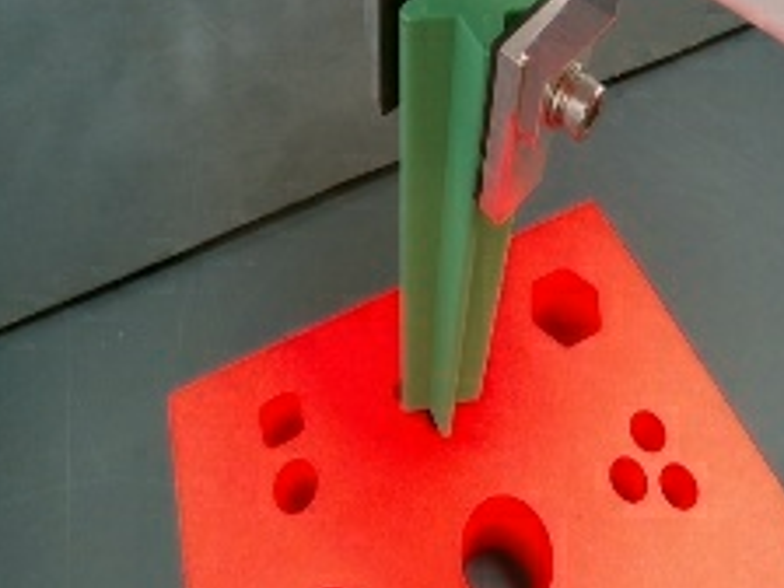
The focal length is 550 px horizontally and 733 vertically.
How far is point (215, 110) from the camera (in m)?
0.344
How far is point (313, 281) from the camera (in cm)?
34.1
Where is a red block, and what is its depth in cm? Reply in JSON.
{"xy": [652, 540], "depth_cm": 21.1}
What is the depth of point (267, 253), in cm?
35.4
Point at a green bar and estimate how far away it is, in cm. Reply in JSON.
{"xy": [453, 257], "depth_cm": 16.6}
